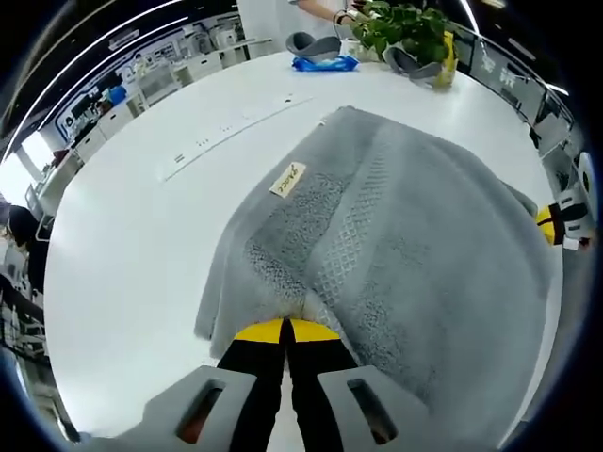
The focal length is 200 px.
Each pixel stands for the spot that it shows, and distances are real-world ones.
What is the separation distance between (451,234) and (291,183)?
0.456 ft

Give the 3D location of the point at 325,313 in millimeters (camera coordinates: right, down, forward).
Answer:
(17, 46, 103)

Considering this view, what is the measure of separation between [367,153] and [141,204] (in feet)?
0.89

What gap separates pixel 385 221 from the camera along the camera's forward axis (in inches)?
5.33

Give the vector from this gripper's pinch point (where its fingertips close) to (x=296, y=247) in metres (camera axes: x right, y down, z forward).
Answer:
(0.003, -0.039, 0.004)

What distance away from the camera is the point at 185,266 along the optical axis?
0.489ft

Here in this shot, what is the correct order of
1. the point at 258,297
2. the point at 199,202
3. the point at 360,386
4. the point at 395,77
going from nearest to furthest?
1. the point at 360,386
2. the point at 258,297
3. the point at 199,202
4. the point at 395,77

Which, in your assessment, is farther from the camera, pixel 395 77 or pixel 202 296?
pixel 395 77

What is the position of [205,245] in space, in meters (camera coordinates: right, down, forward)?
(-0.075, 0.013, 0.157)

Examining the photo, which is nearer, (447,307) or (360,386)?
(360,386)

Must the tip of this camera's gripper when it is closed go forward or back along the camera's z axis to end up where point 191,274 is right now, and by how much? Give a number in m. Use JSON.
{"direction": "forward", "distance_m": 0.020}

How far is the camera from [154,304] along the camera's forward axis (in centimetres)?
13.2

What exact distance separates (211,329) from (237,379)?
0.251ft

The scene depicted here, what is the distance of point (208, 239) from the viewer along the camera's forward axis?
6.31 inches

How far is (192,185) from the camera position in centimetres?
20.1

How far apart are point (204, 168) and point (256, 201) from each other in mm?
115

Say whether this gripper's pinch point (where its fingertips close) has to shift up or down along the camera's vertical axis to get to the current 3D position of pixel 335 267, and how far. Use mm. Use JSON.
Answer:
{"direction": "up", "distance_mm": 27}

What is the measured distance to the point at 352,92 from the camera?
29.9cm

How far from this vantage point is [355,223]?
136 millimetres

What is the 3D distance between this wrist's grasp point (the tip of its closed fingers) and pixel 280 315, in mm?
21

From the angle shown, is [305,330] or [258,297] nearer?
[305,330]

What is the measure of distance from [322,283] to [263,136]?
0.658ft

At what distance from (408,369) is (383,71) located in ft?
2.23

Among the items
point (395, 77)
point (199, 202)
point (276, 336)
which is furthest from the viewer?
point (395, 77)

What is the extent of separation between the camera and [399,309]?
104 mm

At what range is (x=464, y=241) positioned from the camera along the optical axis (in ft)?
0.39

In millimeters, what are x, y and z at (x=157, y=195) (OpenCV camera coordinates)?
(-170, -42, 203)
